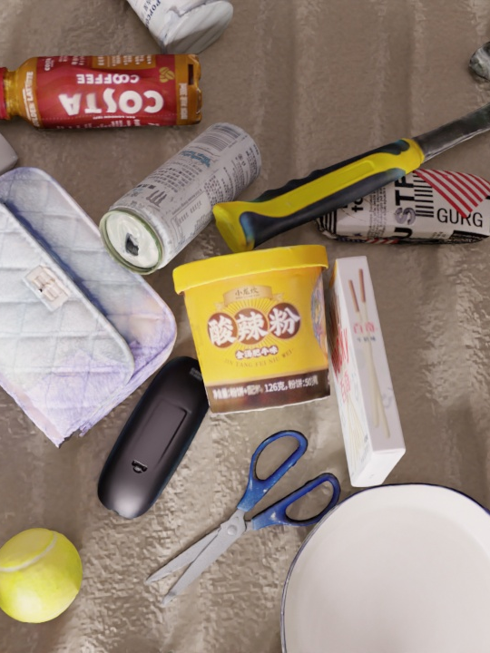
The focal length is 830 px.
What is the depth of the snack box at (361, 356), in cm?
63.2
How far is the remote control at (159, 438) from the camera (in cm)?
65.3
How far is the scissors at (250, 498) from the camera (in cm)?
65.6
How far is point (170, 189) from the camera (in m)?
0.616
